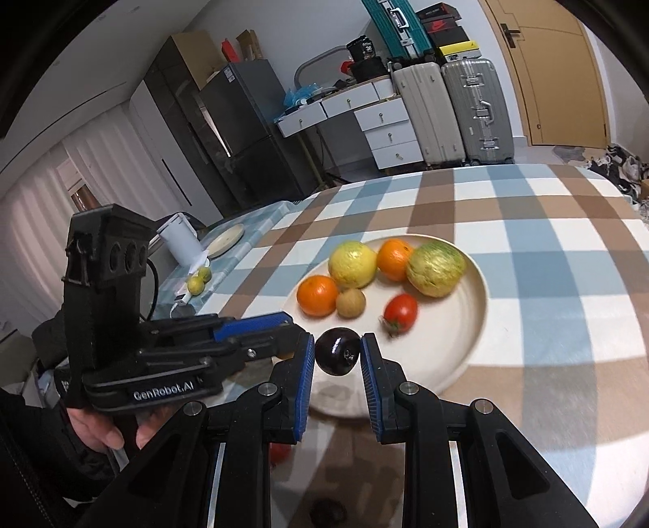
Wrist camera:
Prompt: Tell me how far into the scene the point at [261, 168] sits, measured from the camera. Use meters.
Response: Approx. 2.219 m

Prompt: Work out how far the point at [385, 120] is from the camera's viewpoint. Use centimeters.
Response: Approx. 150.6 cm

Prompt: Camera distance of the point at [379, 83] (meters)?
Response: Approx. 1.353 m

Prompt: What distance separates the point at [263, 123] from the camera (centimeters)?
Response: Approx. 184.0 cm

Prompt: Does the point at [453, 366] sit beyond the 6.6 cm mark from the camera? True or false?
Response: True

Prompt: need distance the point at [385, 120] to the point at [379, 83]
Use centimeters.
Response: Approx. 31.0 cm

